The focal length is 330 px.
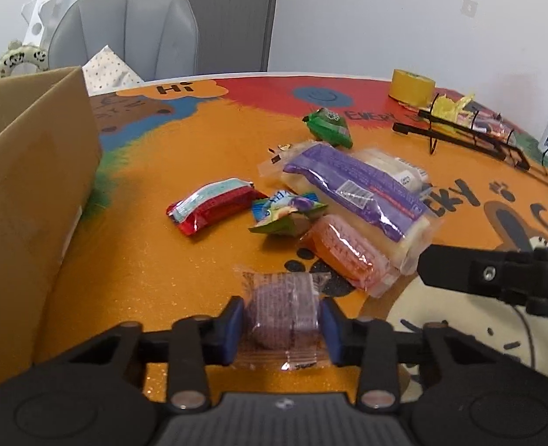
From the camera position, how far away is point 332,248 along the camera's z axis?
198 millimetres

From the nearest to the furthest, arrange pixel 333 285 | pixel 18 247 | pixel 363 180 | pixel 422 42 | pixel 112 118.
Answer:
1. pixel 18 247
2. pixel 333 285
3. pixel 363 180
4. pixel 112 118
5. pixel 422 42

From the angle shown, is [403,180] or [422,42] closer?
[403,180]

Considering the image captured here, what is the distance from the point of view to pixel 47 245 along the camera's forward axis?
14.3 cm

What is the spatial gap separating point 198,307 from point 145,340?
81 millimetres

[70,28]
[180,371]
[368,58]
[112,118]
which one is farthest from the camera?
[368,58]

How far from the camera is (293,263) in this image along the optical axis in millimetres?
207

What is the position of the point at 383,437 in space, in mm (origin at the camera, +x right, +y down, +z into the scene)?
(20, 39, 47)

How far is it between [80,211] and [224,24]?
188.3cm

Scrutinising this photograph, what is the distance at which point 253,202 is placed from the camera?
0.241 meters

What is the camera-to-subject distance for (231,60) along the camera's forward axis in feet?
6.080

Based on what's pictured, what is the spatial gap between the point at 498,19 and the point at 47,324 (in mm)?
1056

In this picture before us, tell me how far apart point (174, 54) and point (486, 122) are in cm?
83.6

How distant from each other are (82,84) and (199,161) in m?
0.131

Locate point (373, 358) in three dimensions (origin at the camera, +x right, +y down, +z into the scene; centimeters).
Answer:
(2.6, 3.5, 7.7)

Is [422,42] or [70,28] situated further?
[422,42]

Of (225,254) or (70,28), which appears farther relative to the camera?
(70,28)

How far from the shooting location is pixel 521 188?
0.345 m

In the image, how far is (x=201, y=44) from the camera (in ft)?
5.593

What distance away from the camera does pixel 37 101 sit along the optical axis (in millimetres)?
130

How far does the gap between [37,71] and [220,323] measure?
65.76 inches

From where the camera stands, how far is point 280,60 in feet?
5.852

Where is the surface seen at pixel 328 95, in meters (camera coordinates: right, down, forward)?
(0.085, -0.202, 0.482)
